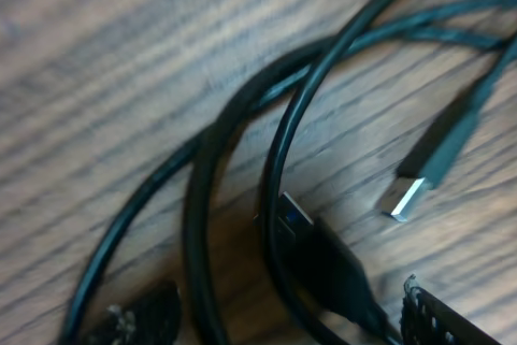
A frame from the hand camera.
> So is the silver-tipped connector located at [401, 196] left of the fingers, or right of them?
Right
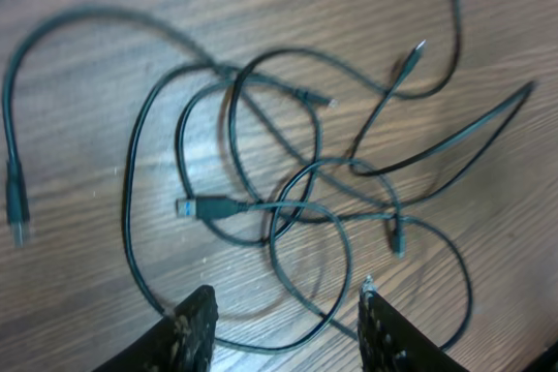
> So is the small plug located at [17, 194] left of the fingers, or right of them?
Left
